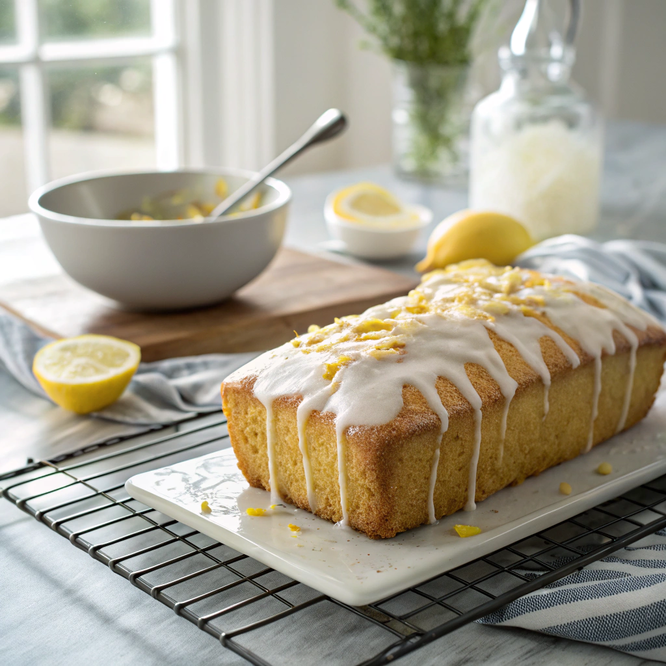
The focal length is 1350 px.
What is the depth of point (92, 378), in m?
0.86
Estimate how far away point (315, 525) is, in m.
0.72
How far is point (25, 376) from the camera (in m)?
0.91
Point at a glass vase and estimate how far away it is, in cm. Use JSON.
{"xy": [431, 121], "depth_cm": 134.9}
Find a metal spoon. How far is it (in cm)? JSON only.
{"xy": [307, 139], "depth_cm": 103.5}
